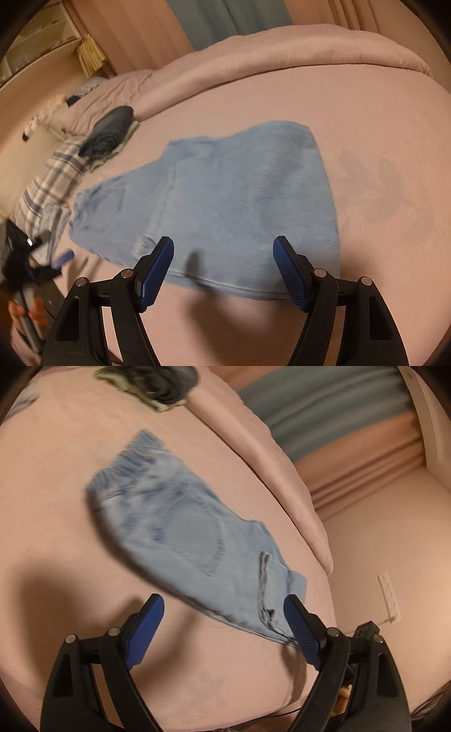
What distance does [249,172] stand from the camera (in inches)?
6.85

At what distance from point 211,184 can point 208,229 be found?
0.051m

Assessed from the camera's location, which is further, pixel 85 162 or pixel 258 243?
pixel 85 162

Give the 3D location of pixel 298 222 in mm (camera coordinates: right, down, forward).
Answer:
(63, 25, 138)

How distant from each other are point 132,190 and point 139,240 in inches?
4.10

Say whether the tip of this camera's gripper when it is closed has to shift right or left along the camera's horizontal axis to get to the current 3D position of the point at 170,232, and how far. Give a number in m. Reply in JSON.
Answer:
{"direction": "left", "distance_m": 0.061}

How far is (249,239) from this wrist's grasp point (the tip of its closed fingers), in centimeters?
2.7

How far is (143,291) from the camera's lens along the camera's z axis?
0.063m

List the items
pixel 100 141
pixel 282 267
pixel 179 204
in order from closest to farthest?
pixel 282 267
pixel 179 204
pixel 100 141

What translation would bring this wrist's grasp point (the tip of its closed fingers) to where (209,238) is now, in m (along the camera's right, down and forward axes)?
(-0.015, 0.008, 0.033)

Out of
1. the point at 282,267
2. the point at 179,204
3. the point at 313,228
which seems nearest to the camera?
the point at 282,267

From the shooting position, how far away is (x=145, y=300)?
62mm

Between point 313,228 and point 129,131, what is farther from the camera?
point 129,131

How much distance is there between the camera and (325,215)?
13.4cm

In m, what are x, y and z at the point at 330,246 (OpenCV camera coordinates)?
(0.086, 0.043, 0.117)

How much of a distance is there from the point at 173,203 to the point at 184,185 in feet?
0.082

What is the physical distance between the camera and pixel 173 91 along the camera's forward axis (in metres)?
0.483

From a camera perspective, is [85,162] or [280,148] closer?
[280,148]

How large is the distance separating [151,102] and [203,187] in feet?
1.649

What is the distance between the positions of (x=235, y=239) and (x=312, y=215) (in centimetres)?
7.2

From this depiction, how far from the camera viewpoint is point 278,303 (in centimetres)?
11.4

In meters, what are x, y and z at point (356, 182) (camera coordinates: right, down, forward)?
(0.134, -0.010, 0.139)

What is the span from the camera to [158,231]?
0.631ft

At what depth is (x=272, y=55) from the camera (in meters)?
0.360

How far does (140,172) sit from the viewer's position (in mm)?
275

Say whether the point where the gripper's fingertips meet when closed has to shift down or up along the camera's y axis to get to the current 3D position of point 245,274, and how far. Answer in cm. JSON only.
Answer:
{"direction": "down", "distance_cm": 3.1}

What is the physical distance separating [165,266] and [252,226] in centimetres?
8.4
